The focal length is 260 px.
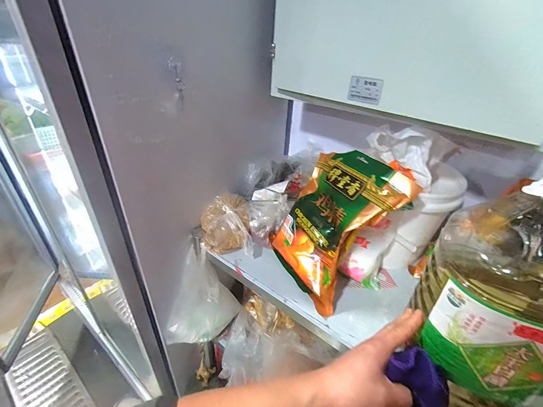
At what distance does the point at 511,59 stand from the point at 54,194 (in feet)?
4.128

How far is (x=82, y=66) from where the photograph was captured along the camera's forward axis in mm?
343

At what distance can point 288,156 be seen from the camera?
85.1 cm

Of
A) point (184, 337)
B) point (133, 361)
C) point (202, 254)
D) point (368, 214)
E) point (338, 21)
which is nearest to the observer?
point (368, 214)

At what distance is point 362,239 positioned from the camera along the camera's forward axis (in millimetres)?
500

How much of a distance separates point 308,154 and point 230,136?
9.71 inches

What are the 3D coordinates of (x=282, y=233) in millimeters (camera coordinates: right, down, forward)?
(23, 62, 542)

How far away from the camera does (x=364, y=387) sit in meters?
0.290

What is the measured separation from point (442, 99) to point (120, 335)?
199.6 centimetres

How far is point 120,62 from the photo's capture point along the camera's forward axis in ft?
1.261

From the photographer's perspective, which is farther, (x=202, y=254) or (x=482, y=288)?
(x=202, y=254)

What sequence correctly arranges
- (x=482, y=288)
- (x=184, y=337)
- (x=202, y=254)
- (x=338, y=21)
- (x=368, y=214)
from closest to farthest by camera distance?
(x=482, y=288)
(x=368, y=214)
(x=338, y=21)
(x=202, y=254)
(x=184, y=337)

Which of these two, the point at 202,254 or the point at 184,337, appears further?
the point at 184,337

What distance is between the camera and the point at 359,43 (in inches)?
20.22

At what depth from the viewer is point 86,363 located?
152.3cm

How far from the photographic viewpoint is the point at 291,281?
522 mm

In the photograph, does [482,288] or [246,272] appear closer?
[482,288]

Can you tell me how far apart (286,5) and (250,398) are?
0.660 m

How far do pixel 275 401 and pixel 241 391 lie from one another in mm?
43

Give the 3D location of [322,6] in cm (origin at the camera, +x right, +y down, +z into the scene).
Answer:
(9.9, -37.8, 49.8)

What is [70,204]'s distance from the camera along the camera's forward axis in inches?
37.69

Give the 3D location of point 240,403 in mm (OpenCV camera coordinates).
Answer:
(-36, 233, 302)

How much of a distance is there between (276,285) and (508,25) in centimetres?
62.1
